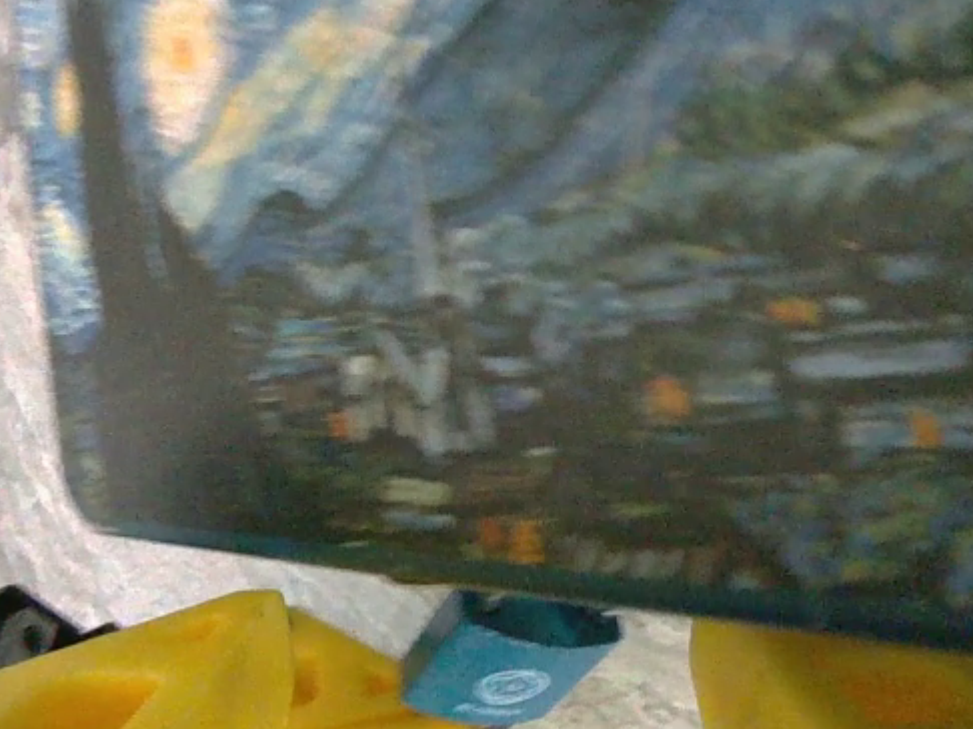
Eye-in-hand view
in gripper-cam coordinates, is the small blue padlock an up move or a down move? Answer: Down, in the camera frame.
Camera distance of the small blue padlock (centimetres)? Answer: The camera is 10.3 cm from the small blue padlock.
